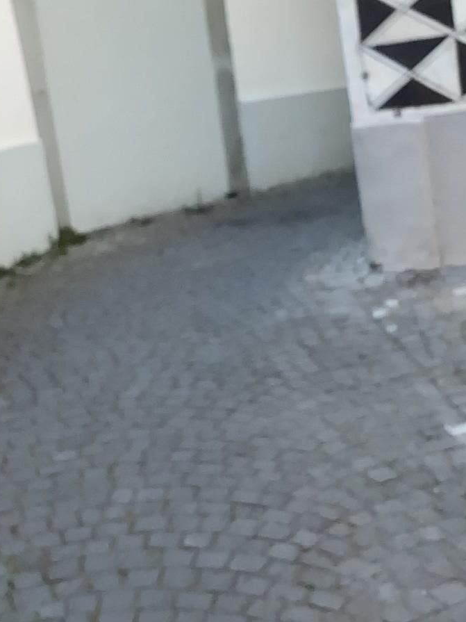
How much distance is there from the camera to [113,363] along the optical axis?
4.13 meters

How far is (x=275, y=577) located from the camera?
8.37 ft

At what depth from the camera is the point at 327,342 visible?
4.13 m

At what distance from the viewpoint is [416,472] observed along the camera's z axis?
3.01 meters

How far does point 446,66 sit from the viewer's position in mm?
4542

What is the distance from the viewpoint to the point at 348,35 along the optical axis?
477cm

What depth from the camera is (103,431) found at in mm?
3487

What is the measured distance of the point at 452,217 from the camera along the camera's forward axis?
15.4 ft

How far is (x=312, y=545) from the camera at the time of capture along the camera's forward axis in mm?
2676
